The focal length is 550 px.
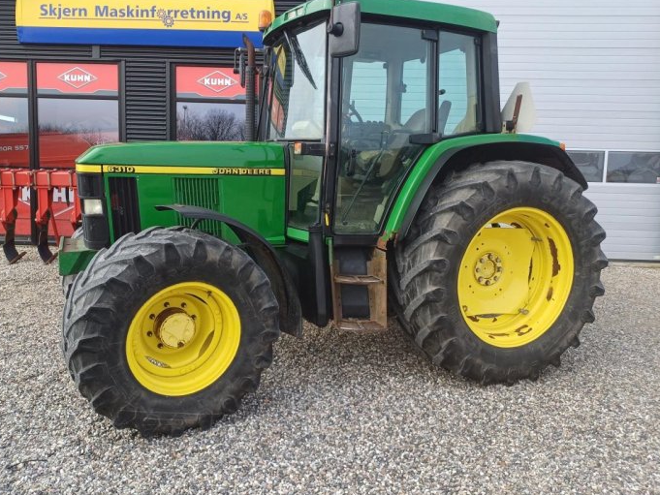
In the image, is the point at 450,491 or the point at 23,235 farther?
the point at 23,235

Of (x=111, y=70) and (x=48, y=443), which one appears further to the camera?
(x=111, y=70)

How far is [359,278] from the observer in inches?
121

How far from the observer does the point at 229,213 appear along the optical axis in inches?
123

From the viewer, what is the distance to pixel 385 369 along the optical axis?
3.39 metres

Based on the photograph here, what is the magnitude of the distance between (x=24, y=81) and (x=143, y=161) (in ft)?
19.2

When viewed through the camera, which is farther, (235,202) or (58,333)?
(58,333)

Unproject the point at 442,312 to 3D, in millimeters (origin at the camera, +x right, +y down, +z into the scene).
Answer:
(606, 351, 2975)

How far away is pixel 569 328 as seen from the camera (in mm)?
3311

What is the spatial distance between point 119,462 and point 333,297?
53.2 inches

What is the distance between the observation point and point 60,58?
7413mm

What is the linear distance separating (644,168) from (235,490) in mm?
7542

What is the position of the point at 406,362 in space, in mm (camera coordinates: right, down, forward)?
(488, 737, 3514)

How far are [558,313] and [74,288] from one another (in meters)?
2.71

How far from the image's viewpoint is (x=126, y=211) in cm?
303

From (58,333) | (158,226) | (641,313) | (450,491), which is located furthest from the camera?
(641,313)

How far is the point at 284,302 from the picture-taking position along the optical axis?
9.79ft

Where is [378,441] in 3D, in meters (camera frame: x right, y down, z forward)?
(0.22, 0.89, 2.54)

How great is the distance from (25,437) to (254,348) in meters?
1.11

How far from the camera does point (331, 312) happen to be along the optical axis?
10.4 ft

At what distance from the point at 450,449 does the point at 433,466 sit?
0.53ft

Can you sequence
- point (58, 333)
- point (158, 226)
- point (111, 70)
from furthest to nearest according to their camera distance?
point (111, 70), point (58, 333), point (158, 226)

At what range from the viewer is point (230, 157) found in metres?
3.07
